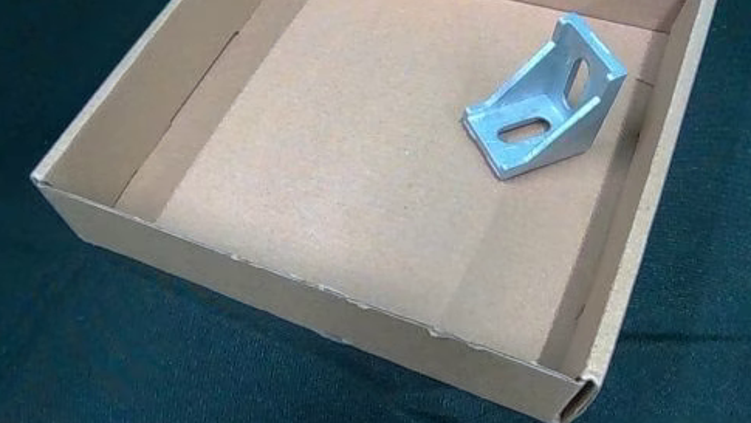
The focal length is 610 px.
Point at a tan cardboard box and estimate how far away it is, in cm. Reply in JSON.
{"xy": [158, 130], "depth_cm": 26.7}
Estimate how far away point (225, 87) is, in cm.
28.3
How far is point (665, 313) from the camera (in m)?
0.21
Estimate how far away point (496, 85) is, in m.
0.27
